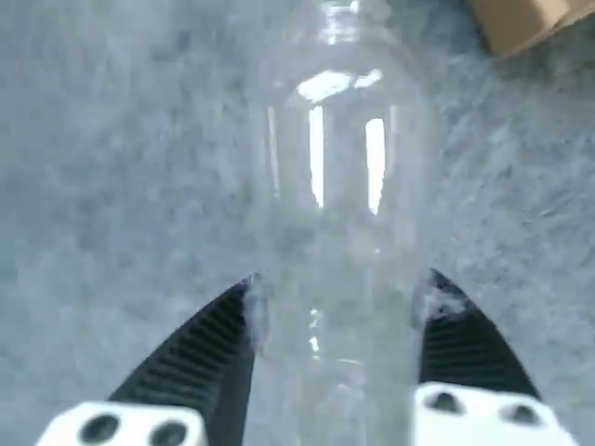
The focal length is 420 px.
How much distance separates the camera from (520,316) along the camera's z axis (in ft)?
0.504

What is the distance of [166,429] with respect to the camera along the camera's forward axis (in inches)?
2.91

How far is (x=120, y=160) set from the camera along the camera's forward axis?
0.540 ft

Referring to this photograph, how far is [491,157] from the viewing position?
5.73 inches

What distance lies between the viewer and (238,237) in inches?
6.41

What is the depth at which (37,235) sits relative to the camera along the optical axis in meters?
0.176

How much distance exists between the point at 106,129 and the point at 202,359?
110 millimetres

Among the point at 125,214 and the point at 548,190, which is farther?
the point at 125,214

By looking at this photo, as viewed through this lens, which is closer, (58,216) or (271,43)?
(271,43)

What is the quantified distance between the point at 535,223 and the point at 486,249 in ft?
0.060

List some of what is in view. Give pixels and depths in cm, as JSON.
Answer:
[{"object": "box", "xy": [520, 22], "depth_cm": 11.5}]

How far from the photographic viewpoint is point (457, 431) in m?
0.071

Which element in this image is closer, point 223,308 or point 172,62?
point 223,308

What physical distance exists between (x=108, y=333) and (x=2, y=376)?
6.1 cm

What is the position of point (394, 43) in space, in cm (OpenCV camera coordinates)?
(3.3, -6.1, 14.3)

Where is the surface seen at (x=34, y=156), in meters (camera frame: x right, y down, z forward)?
(-0.106, -0.027, 0.170)

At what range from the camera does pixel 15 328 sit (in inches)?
7.29
